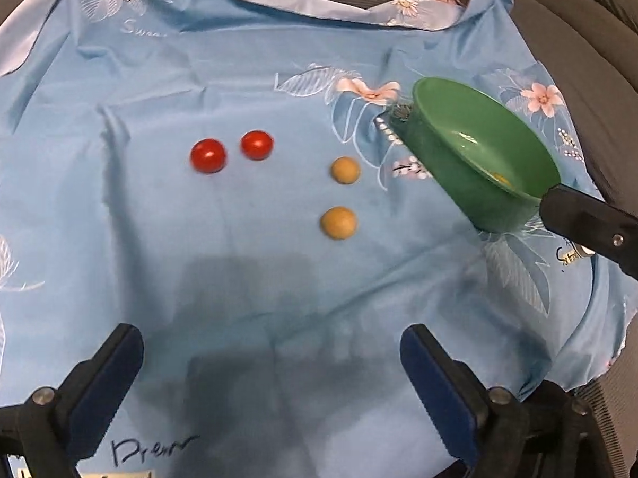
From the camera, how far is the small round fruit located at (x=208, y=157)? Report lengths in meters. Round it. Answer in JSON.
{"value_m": 0.27}
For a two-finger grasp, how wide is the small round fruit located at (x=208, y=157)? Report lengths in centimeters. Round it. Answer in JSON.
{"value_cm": 3}
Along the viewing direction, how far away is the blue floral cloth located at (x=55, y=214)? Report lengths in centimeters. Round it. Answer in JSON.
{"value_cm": 23}
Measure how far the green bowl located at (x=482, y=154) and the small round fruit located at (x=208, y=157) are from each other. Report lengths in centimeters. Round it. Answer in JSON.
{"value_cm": 36}
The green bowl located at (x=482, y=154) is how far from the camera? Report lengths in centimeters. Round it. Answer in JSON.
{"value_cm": 37}
